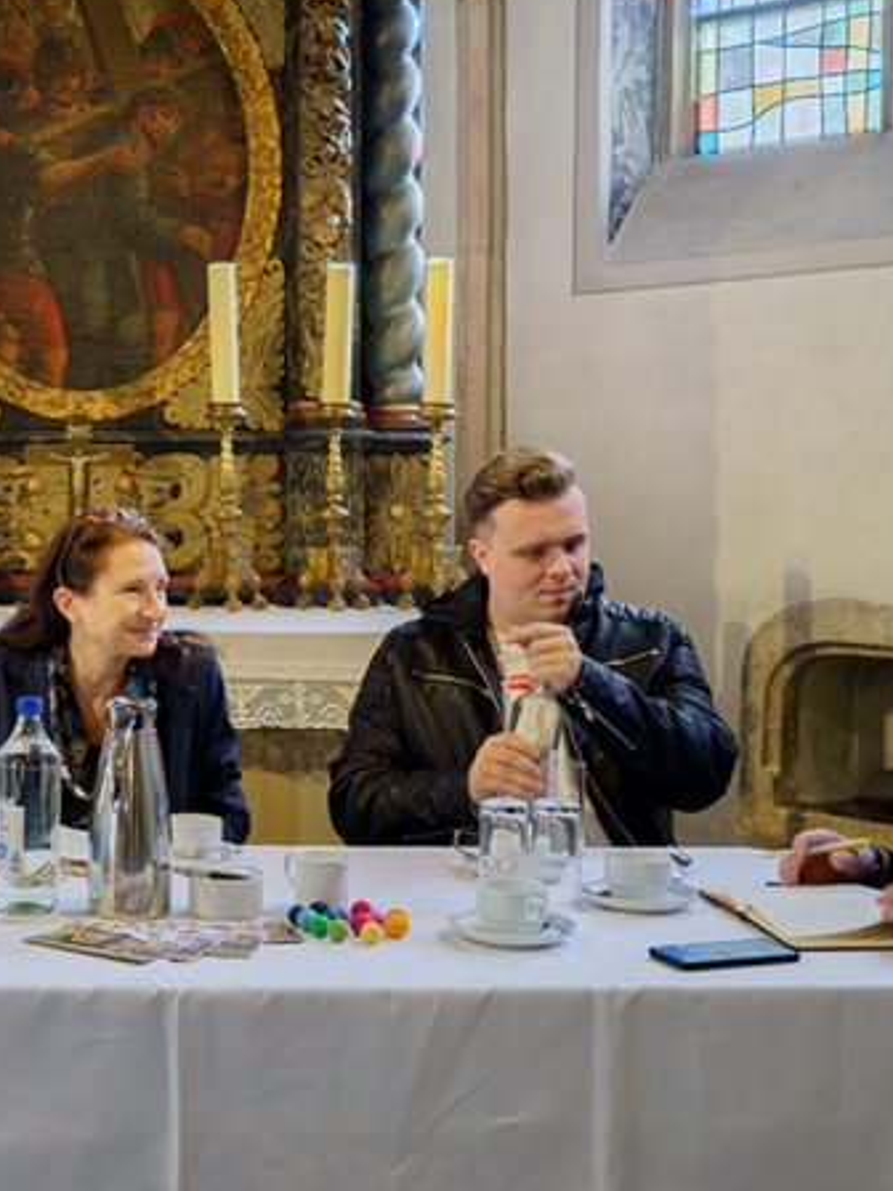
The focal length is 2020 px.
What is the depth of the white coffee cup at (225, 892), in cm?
275.8
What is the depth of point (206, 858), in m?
2.98
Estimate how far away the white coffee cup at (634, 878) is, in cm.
288.5
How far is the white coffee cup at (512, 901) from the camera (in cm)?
263.1
